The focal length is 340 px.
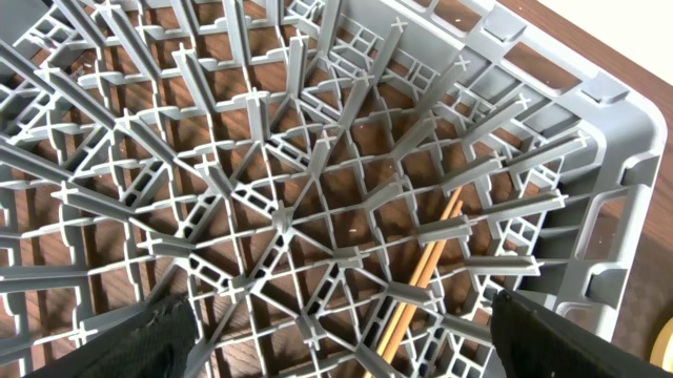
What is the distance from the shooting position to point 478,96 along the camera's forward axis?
0.337m

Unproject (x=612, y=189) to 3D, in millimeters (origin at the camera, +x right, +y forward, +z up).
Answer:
(220, 273, 0)

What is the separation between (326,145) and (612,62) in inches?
15.37

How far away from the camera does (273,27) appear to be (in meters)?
0.324

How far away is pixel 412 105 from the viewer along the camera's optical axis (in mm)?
336

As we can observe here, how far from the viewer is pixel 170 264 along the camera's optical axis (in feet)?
0.865

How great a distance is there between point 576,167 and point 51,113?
0.451 metres

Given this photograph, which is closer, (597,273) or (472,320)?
(597,273)

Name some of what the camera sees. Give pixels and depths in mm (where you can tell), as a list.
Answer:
- chopsticks (422, 284)
- rack (589, 167): 309 mm

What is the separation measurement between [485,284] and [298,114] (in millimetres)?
221

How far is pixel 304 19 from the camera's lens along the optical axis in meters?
0.317

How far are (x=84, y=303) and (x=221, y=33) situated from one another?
0.818 ft

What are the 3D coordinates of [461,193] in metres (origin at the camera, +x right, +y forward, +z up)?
(0.115, 0.323, -0.004)

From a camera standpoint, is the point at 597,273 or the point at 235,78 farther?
the point at 235,78

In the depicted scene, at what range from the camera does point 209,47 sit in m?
0.309

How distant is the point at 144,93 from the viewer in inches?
11.43

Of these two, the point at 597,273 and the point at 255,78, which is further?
the point at 255,78

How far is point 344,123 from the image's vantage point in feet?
0.982
